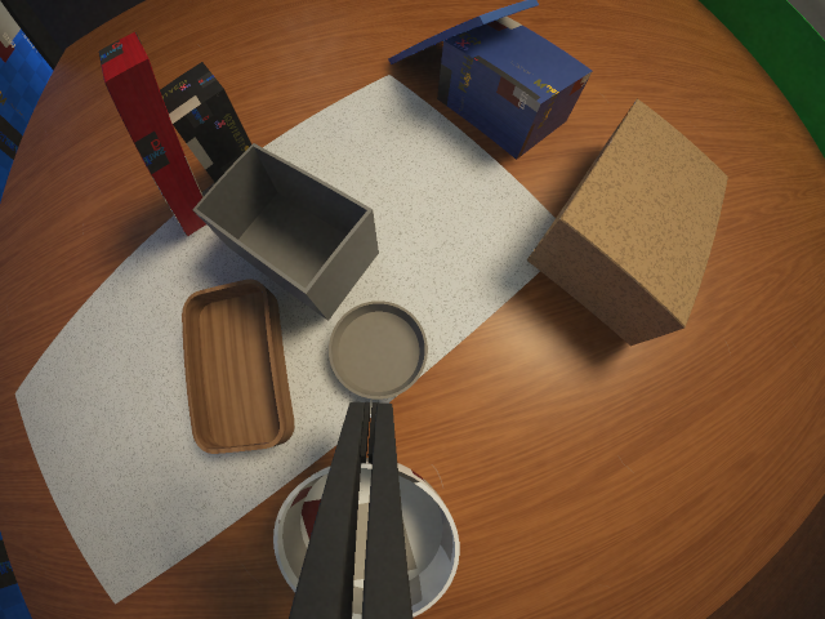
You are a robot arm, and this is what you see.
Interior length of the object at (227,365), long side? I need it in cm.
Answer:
approximately 9.6 cm
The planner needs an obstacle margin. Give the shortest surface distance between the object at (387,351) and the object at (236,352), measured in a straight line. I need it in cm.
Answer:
approximately 3.0 cm
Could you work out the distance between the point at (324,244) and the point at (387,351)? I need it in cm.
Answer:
approximately 8.3 cm
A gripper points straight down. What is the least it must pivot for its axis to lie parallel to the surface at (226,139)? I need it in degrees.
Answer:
approximately 0 deg
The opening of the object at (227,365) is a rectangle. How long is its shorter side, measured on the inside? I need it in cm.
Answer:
approximately 5.6 cm
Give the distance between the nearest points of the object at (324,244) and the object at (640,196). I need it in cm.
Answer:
approximately 9.9 cm
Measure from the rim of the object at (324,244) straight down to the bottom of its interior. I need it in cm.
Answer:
approximately 5.5 cm
